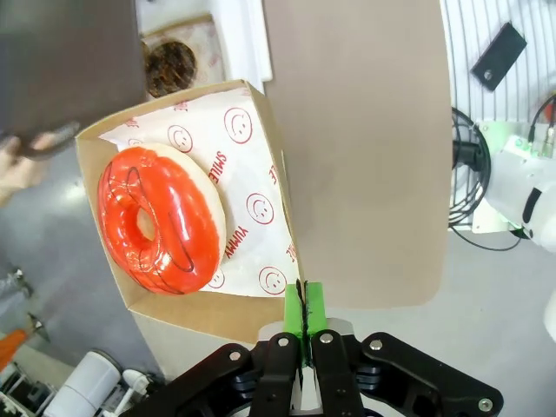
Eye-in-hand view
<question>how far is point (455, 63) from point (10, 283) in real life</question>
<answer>396 cm</answer>
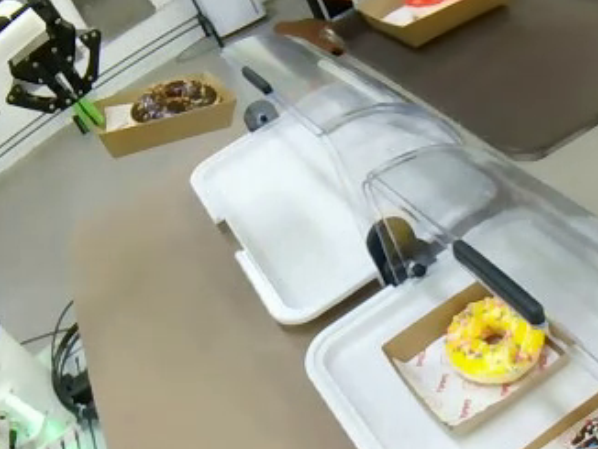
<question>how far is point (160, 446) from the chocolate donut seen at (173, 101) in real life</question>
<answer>37 cm</answer>
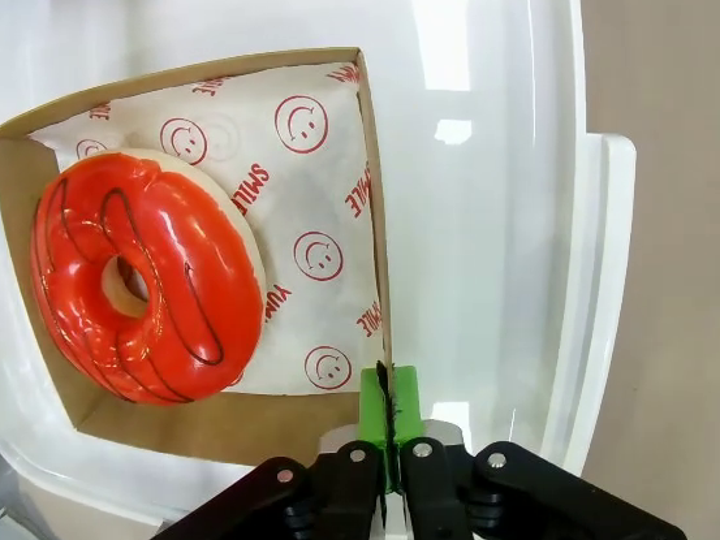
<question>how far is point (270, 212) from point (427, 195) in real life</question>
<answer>6 cm</answer>
